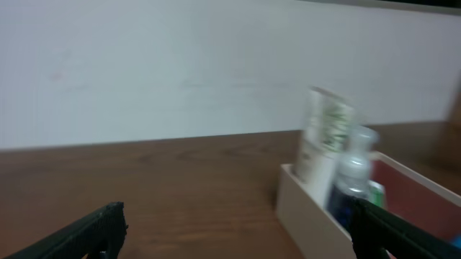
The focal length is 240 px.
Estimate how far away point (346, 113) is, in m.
0.250
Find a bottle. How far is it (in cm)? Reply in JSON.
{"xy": [354, 167], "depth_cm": 29.8}
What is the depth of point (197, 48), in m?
0.549
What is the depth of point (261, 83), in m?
0.627
